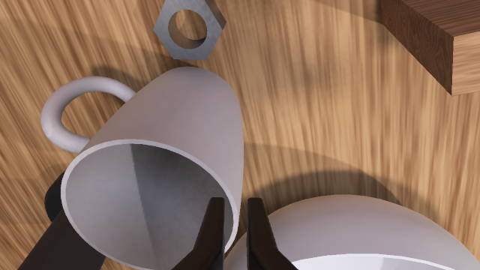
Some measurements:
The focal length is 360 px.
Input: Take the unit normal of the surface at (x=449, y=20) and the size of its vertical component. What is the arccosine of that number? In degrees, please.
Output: 90
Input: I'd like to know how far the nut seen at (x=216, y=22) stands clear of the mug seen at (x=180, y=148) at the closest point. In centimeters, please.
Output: 0.9
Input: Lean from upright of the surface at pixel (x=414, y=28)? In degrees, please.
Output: 0
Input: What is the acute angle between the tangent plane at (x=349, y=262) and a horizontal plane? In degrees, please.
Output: 0
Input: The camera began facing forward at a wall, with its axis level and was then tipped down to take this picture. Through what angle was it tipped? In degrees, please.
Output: 58
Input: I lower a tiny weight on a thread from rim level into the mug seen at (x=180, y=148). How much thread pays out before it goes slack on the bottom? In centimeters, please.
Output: 11.0
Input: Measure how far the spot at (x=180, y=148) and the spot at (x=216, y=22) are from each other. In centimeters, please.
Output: 9.7
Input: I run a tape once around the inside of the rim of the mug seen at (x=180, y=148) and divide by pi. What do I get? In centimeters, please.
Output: 8.6
